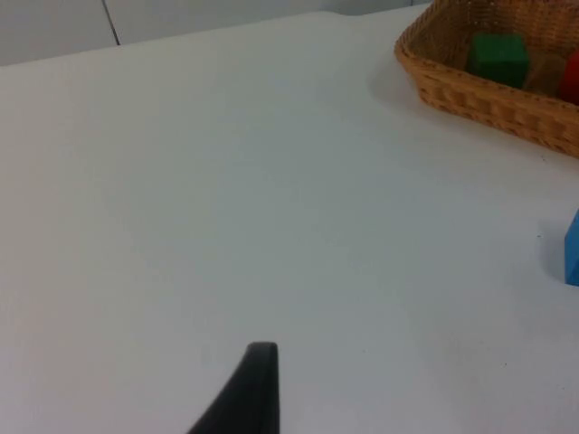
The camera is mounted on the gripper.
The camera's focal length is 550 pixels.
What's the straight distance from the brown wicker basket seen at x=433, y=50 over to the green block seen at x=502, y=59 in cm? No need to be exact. approx 9 cm
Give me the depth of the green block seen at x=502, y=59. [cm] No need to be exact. I'd estimate 55 cm.
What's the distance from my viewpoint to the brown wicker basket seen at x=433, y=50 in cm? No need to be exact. It's 62 cm away.
